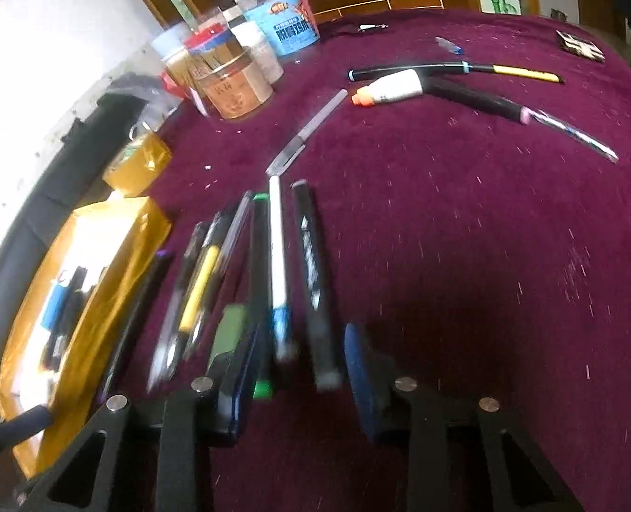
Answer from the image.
Of the white pen at [278, 268] and the spot at [443, 366], the more remote from the camera is the white pen at [278, 268].
Subtracting the depth of the spot at [174, 415] from that of the spot at [541, 202] gives 8 centimeters.
The camera sees the spot at [464, 66] at a depth of 24 centimeters.
The distance between the lens and the spot at [429, 44] is 31 centimeters.
A straight line from the spot at [464, 66] to the white pen at [278, 268] would be 29 centimeters long.
The estimated depth of the spot at [464, 218] from the camera is 16 centimeters.
The spot at [223, 265] lies at roughly 21 centimeters from the camera.
